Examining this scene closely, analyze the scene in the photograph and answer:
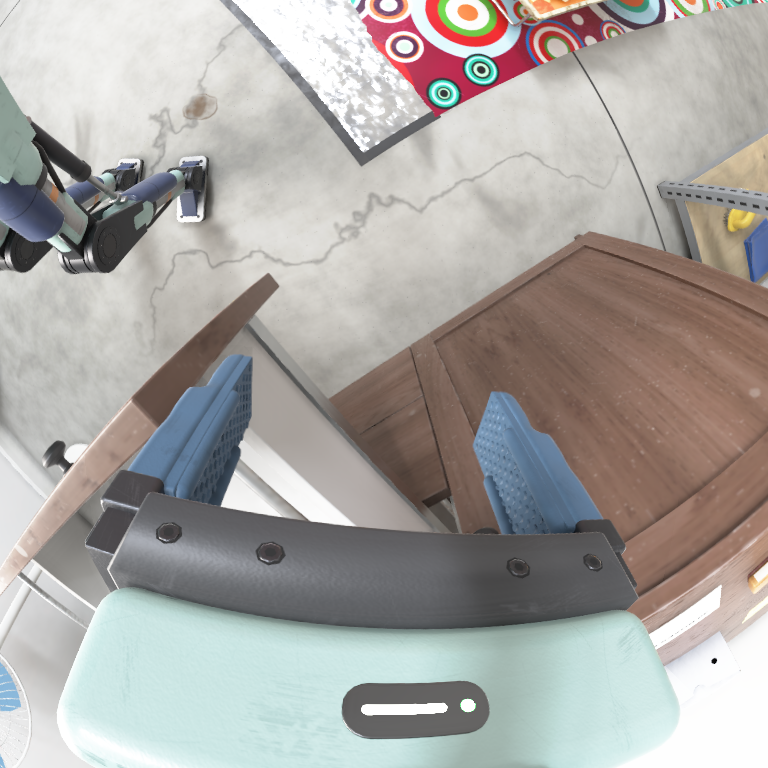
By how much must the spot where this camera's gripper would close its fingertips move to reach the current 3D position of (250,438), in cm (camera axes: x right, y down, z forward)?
(-8.3, 2.8, 9.1)

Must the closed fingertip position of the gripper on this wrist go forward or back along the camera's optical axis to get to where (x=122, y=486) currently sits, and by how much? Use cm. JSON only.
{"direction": "back", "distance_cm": 8.5}

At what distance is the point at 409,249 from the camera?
0.865 metres

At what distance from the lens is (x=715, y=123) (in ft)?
2.183

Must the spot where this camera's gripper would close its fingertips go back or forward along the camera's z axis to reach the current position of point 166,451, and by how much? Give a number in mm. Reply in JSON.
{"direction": "back", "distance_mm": 70}

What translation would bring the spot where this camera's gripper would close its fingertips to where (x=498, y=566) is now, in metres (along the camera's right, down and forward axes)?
(0.026, 0.024, -0.092)

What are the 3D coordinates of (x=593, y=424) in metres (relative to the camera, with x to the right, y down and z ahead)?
(0.246, 0.048, 0.405)

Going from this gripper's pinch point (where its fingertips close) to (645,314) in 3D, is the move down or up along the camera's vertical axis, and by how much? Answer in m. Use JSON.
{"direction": "up", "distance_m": 0.111}

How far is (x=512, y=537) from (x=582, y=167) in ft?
3.351

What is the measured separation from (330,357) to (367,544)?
0.935m

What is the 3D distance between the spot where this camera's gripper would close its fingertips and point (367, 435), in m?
0.551

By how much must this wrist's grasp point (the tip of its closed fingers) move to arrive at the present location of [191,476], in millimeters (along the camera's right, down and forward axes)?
(-40, 14, -72)

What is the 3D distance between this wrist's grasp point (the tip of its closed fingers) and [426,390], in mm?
545

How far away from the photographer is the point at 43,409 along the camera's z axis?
1009mm

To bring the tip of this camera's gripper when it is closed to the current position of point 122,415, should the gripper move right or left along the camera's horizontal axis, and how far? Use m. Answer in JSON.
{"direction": "left", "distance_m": 0.098}

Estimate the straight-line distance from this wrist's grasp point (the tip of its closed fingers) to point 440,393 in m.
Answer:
0.512

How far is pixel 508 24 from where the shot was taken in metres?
0.597

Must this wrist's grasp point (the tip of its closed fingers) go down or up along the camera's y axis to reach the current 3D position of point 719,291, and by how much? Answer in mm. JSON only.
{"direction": "up", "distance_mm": 138}

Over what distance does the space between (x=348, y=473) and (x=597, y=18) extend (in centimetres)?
120.5

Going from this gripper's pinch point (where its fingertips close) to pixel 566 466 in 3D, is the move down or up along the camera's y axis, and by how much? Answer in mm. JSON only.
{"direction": "down", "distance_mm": 18}
